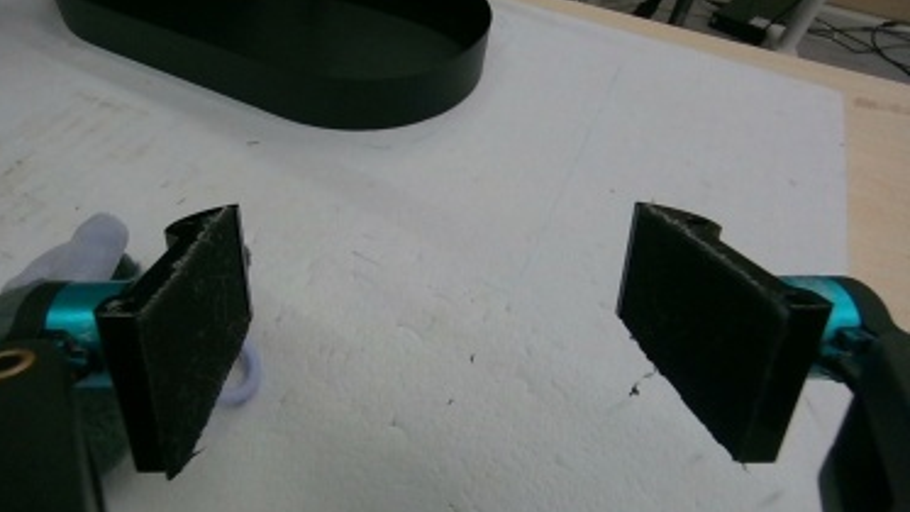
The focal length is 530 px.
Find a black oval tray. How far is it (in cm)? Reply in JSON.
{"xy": [347, 52], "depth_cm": 32.3}
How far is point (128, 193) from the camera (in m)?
0.237
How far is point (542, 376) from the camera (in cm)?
18.4
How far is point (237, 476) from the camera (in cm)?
16.0
